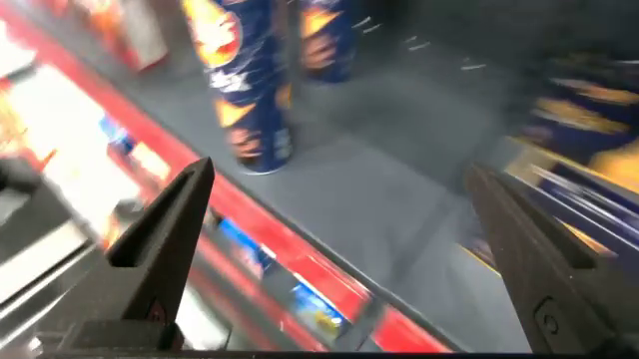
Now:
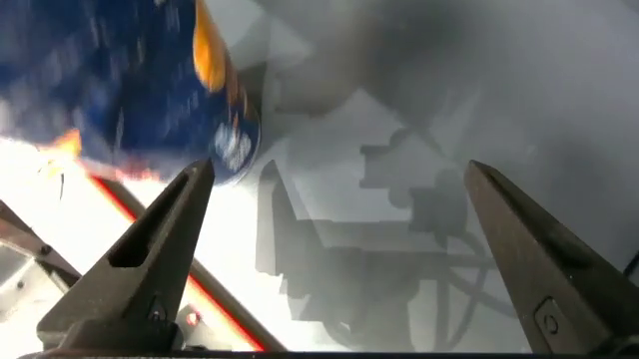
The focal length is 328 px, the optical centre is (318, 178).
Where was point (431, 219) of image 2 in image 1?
[369, 162]
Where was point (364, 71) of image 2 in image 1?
[330, 102]
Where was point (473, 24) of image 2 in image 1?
[385, 82]
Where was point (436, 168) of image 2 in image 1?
[370, 140]
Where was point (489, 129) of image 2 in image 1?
[398, 123]
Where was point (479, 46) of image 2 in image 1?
[389, 90]
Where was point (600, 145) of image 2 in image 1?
[459, 129]
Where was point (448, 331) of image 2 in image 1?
[383, 212]
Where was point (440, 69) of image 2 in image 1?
[369, 100]
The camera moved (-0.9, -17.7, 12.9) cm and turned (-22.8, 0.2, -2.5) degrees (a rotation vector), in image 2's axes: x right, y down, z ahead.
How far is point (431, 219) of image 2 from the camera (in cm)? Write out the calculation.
Same point in image 1: (369, 162)
Lens distortion: small
With the camera's turn undone = (369, 162) rotated by (22.8, -0.2, 2.5) degrees = (377, 24)
Parallax in y = 24 - 219 = -195 px
Pixels from centre = 24 - 178 = -154 px
Depth = (focal length · move down - pixels from centre · move ahead) / parallax = (328 · (-17.7) - (-154) · 12.9) / (-195) = (-5805.6 - (-1986.6)) / (-195) = -3819 / (-195) = 19.6 cm
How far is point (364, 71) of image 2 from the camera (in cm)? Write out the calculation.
Same point in image 1: (330, 102)
Lens distortion: small
With the camera's turn undone = (330, 102) rotated by (22.8, -0.2, 2.5) degrees = (338, -58)
Parallax in y = -58 - 71 = -129 px
Pixels from centre = -58 - 178 = -236 px
Depth = (focal length · move down - pixels from centre · move ahead) / parallax = (328 · (-17.7) - (-236) · 12.9) / (-129) = (-5805.6 - (-3044.4)) / (-129) = -2761.2 / (-129) = 21.4 cm
